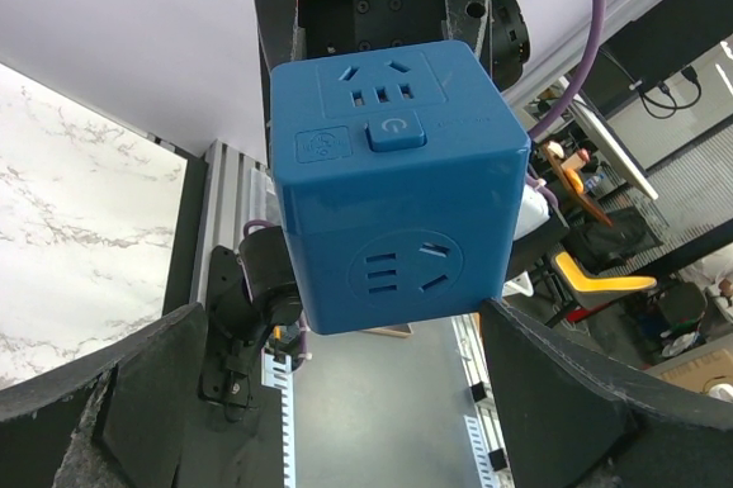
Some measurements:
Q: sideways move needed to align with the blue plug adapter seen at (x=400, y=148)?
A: Right by 13 mm.
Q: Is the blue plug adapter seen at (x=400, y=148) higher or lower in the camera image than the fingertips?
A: Higher.
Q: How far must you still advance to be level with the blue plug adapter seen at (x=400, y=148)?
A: Around 6 mm.
